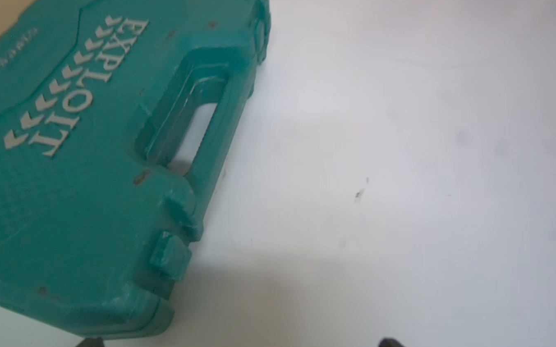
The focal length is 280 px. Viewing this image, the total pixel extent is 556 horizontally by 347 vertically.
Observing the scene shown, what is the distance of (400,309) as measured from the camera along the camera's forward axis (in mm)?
150

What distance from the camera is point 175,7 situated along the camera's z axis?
19.4 centimetres

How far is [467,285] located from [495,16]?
26.9 centimetres

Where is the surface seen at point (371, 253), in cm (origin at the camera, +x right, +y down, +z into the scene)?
(5.3, 4.4, 16.6)

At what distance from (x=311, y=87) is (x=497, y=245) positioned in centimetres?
16.0

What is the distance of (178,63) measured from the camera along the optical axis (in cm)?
17.0

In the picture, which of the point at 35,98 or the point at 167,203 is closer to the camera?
the point at 167,203

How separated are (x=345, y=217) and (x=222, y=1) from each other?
0.533 feet

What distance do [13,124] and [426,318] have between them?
9.45 inches

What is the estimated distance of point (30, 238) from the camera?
0.101m

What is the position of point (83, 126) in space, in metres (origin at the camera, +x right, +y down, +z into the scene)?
(-0.103, -0.024, 0.135)

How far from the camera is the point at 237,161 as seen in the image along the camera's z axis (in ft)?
0.640

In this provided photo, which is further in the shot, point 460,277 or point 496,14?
point 496,14

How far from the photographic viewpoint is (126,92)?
0.488ft

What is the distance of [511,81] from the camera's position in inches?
10.01

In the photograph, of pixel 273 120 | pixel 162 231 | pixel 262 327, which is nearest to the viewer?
pixel 162 231

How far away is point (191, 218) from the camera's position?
0.129m

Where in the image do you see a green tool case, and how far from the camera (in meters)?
(39, 157), 0.123 meters
